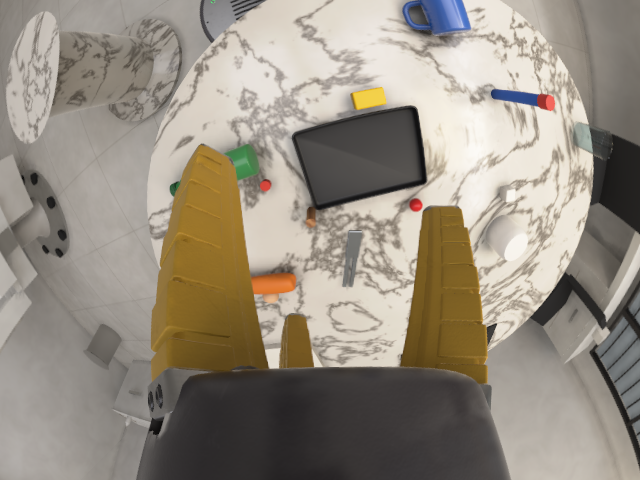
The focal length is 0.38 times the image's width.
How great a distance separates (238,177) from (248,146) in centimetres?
5.4

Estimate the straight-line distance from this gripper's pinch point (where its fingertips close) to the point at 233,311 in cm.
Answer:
8.5

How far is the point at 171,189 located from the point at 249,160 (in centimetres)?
17.4

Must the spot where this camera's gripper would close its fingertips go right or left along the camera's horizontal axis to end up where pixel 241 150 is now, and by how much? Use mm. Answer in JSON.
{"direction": "left", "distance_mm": 125}

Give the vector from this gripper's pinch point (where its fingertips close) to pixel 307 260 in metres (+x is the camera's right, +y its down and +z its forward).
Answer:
(-0.026, 0.044, 0.401)

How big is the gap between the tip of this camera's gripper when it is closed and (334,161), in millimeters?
315

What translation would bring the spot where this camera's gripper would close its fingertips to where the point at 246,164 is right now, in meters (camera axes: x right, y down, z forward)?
(-0.115, -0.121, 0.228)

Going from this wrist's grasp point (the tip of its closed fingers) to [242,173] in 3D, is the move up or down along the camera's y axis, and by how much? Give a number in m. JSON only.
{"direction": "up", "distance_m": 0.110}

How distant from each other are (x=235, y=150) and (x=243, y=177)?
48mm

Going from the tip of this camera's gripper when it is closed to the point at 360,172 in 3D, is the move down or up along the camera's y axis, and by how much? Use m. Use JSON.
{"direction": "up", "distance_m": 0.124}

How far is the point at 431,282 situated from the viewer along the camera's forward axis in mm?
79

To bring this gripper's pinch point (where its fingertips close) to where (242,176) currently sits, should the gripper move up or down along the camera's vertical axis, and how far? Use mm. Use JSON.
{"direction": "up", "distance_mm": 107}

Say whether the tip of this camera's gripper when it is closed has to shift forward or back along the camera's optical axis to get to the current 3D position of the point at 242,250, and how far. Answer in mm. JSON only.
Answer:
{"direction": "back", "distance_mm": 63}

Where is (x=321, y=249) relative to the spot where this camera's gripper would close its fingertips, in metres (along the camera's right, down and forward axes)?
(0.004, 0.019, 0.386)

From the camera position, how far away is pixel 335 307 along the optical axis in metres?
0.623

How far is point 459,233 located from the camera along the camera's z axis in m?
0.094

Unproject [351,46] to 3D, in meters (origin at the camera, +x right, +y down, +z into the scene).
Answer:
(0.051, -0.315, 0.308)

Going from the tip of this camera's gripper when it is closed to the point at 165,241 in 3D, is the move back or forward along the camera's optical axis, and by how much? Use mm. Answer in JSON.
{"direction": "back", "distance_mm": 72}

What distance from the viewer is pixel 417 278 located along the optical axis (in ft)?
0.276

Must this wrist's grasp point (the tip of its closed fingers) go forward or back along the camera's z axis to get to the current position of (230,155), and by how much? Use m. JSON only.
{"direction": "forward", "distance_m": 0.227}
